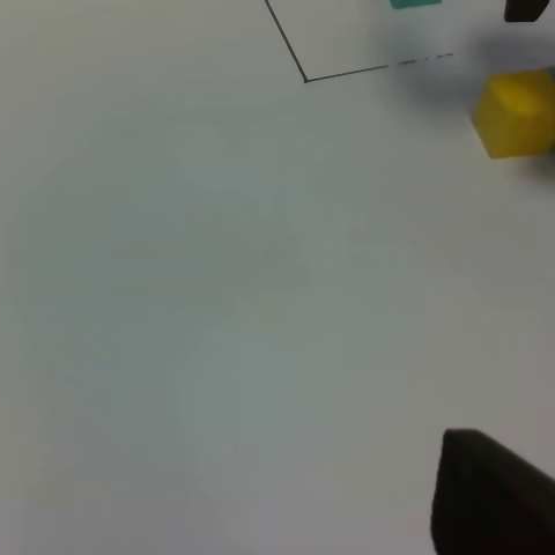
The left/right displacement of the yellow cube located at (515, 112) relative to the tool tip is 0.212 meters right.
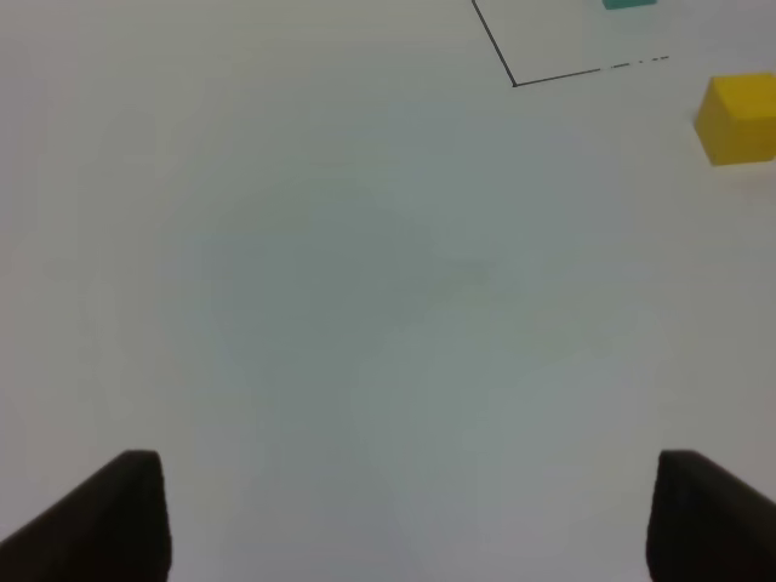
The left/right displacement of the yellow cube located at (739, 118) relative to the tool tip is 0.214 meters right.
